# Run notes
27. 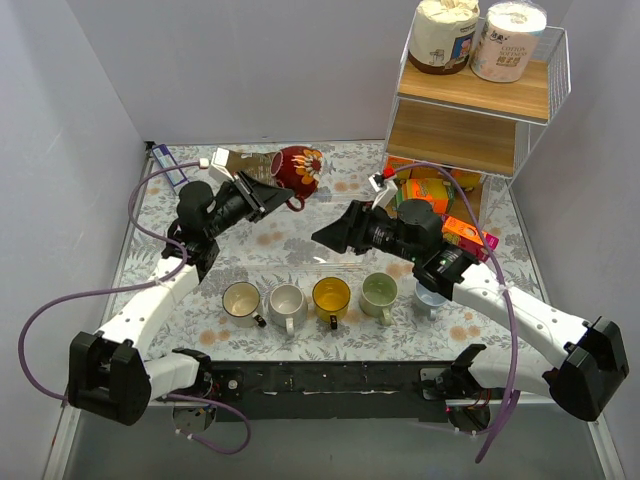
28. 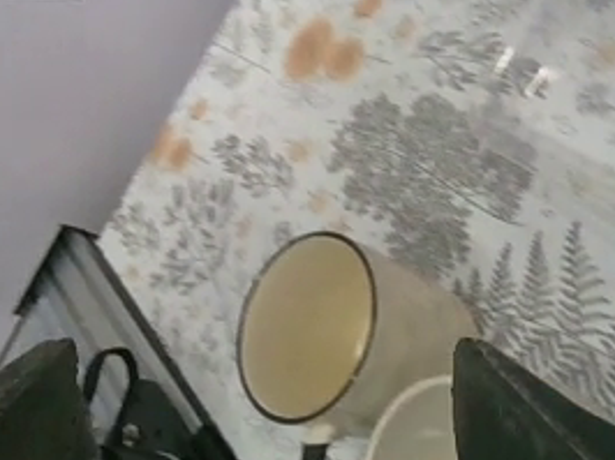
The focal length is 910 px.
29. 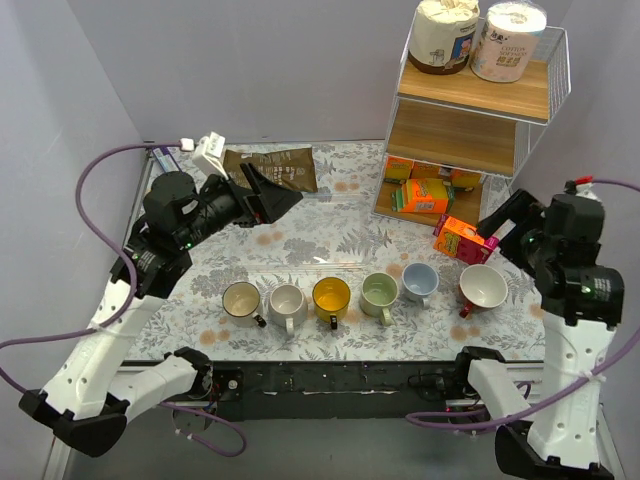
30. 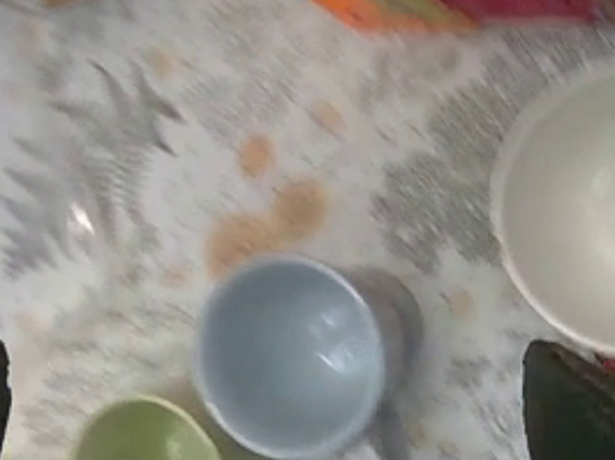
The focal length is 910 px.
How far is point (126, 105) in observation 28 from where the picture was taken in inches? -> about 30.1 inches
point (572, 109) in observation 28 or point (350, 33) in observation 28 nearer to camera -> point (572, 109) in observation 28
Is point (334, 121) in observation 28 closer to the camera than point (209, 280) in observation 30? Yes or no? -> no
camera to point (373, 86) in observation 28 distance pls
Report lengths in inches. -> about 22.2 inches
